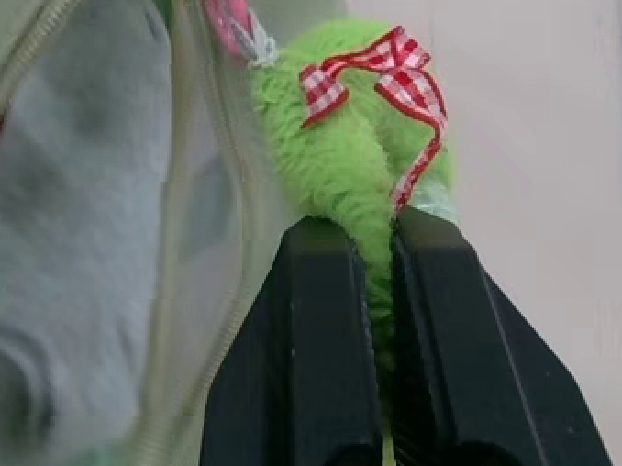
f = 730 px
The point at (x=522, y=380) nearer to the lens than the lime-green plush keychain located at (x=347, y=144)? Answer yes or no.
yes
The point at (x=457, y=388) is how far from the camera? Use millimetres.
66
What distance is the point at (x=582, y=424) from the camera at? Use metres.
0.066
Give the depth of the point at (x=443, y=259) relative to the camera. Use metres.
0.079
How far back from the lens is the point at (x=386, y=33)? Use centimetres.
10.5
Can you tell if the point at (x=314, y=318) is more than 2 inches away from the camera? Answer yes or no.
yes
